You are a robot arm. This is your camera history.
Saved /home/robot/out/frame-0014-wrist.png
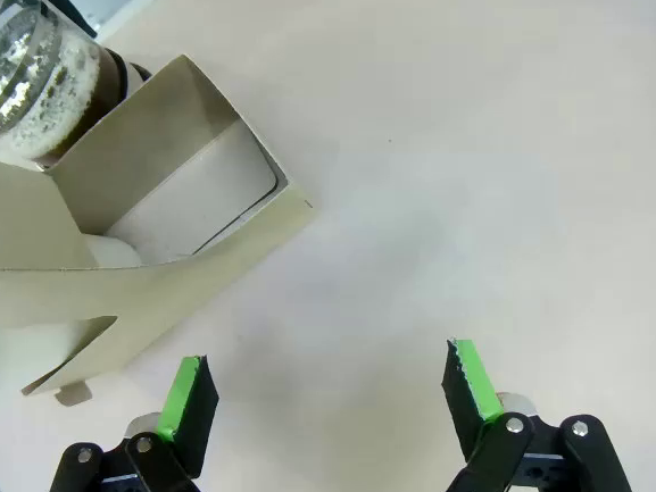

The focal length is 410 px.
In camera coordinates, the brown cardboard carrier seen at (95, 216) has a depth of 23.1 centimetres.
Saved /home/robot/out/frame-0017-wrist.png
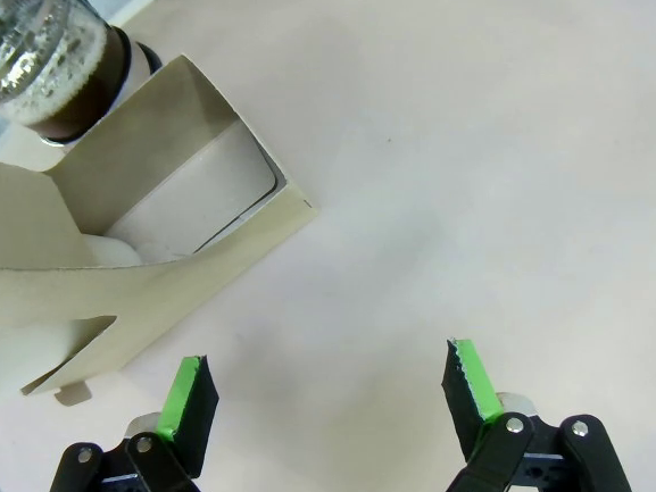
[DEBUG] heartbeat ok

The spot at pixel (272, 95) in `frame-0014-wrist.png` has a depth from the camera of 25.3 centimetres.
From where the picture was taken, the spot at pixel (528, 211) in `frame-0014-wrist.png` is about 22.7 centimetres away.
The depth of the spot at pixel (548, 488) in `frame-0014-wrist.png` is 8.3 centimetres.
